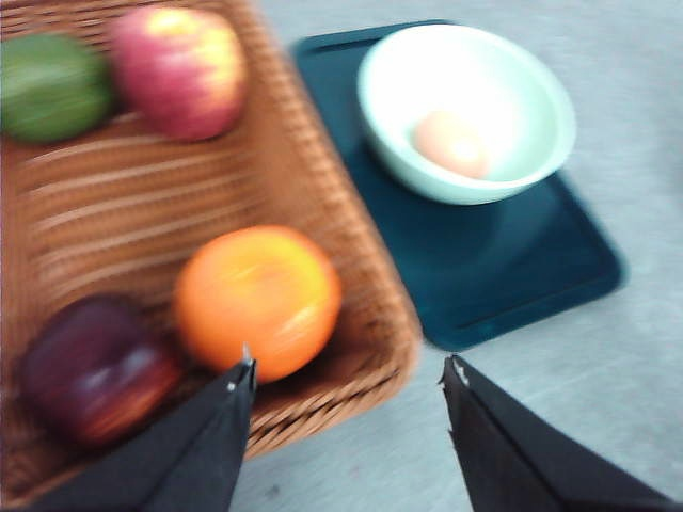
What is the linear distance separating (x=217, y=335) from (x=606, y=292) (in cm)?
25.8

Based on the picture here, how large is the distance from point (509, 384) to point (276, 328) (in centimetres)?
15.7

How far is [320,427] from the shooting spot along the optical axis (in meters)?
0.212

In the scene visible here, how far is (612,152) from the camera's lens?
40.5cm

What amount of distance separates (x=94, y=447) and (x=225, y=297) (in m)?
0.081

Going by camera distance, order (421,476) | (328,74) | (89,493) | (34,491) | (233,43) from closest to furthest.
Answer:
(89,493)
(34,491)
(421,476)
(233,43)
(328,74)

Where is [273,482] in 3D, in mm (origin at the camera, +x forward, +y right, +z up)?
(246, -41, -115)

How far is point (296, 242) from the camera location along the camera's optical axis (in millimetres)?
241

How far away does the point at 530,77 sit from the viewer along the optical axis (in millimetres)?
351

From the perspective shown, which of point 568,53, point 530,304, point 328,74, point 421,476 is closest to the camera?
point 421,476

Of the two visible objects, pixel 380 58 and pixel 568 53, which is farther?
pixel 568 53

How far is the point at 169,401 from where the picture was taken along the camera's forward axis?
0.232 metres

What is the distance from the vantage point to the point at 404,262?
1.041 feet

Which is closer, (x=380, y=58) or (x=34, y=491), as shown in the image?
(x=34, y=491)

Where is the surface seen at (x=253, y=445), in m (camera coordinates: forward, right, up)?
(0.199, -0.042, -0.078)

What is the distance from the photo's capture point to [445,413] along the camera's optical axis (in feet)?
0.913

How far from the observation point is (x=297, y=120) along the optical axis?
0.943 feet

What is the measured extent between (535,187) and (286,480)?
0.880 ft

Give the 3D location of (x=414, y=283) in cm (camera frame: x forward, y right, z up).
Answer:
(31.1, 3.8, -1.8)

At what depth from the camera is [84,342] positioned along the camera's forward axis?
0.199 meters

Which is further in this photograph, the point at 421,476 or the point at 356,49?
the point at 356,49

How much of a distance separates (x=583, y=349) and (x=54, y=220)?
0.332 m

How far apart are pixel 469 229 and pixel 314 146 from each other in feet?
0.424
